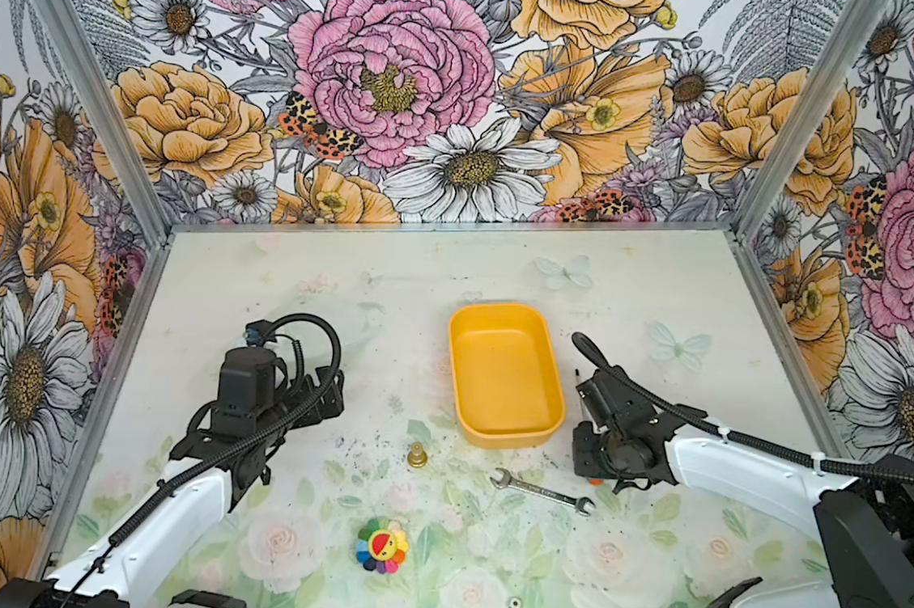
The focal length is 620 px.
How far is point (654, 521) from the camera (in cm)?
87.2
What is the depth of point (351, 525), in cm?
86.5
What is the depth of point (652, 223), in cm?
129.0
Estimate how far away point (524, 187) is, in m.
1.209
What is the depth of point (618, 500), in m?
0.885
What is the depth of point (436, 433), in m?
0.958
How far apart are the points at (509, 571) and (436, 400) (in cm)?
27.8
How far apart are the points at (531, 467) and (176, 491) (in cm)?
53.5
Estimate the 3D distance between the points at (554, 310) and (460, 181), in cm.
30.9
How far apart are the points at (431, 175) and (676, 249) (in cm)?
50.8
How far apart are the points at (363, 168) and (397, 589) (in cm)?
72.6
